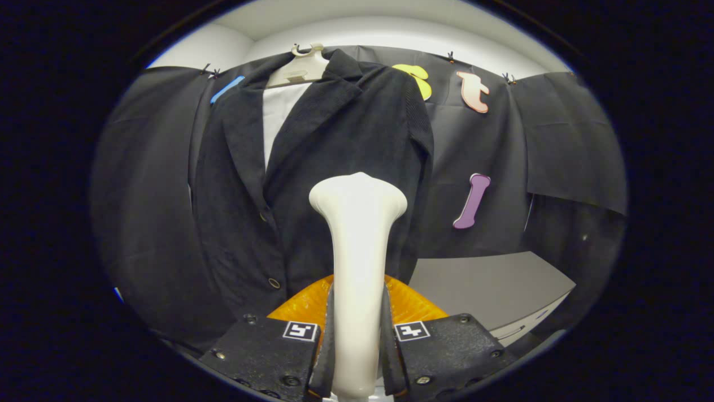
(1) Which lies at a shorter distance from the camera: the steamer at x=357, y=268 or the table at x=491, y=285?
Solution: steamer
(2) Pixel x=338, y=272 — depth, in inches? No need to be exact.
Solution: 5
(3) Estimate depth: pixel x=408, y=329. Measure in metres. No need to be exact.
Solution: 0.06
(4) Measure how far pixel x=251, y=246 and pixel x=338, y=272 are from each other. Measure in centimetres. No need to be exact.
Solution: 19
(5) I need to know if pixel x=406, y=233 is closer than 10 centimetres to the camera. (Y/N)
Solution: N
